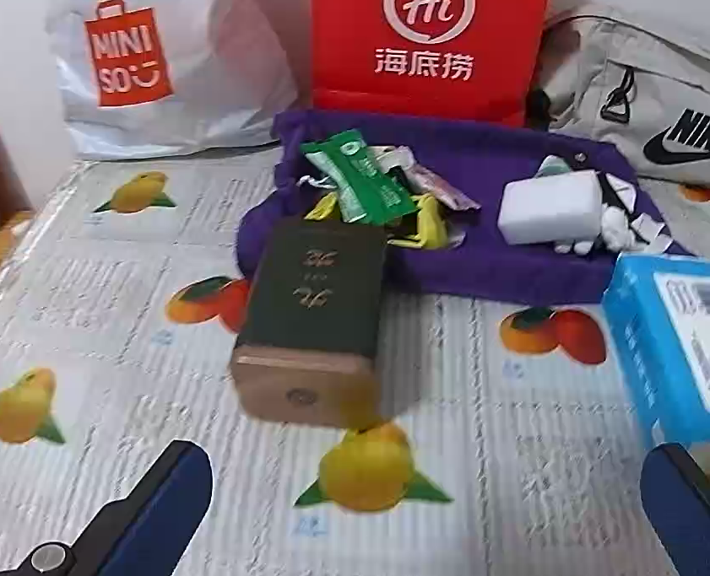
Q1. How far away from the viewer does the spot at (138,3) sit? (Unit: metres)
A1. 0.368 m from the camera.

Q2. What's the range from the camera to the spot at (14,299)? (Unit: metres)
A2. 0.376 m or so.

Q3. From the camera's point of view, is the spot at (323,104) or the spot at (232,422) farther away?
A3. The spot at (323,104) sits farther back.

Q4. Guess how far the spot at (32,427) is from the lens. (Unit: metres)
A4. It's about 0.296 m away.

